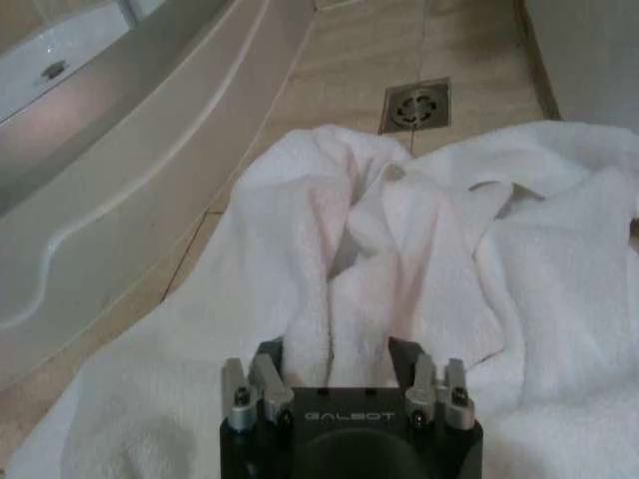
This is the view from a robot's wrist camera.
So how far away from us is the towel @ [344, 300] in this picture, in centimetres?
About 23.7 centimetres
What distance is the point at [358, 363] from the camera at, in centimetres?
About 21.9 centimetres
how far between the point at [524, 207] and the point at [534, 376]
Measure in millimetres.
About 135 millimetres
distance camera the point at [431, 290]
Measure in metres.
About 0.268 metres
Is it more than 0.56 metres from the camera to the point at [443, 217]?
No
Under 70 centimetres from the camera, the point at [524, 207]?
Yes
